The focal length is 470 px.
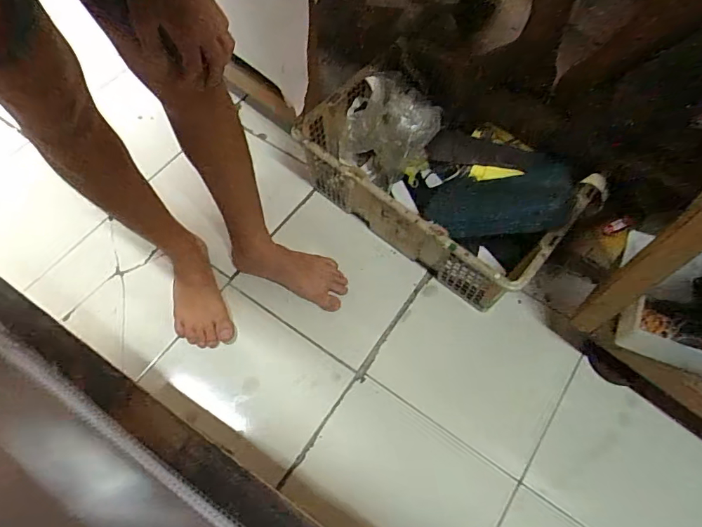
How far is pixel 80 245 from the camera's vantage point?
3.057 ft

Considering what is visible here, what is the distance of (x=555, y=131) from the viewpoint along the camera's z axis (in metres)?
0.901

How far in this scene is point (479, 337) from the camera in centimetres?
113.5

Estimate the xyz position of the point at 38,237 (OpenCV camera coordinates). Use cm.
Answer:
(-71.7, -5.9, 107.6)

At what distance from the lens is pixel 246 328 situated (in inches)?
33.31

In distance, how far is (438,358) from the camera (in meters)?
1.152

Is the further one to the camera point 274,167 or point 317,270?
point 274,167

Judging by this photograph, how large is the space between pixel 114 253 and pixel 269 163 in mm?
373

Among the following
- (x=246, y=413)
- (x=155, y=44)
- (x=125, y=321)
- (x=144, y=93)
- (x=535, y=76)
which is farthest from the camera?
(x=144, y=93)

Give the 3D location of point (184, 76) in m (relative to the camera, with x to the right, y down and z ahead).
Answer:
(-0.201, -0.225, 0.564)

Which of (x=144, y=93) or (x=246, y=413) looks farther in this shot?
(x=144, y=93)

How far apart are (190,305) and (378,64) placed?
1.981 ft

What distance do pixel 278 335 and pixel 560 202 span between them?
1.802 ft

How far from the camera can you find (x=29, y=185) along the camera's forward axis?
1.096 meters

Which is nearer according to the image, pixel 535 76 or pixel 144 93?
pixel 535 76

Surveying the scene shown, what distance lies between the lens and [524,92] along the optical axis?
974 millimetres

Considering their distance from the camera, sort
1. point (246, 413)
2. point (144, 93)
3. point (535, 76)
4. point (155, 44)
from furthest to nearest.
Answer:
point (144, 93), point (535, 76), point (246, 413), point (155, 44)

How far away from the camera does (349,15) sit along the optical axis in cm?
98.9

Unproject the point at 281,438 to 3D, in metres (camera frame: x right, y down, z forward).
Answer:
(-0.113, 0.283, 0.759)

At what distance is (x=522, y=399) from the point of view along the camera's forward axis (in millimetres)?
899

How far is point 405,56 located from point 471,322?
2.072ft

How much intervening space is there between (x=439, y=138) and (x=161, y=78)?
0.609 m

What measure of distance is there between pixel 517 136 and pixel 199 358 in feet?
2.438
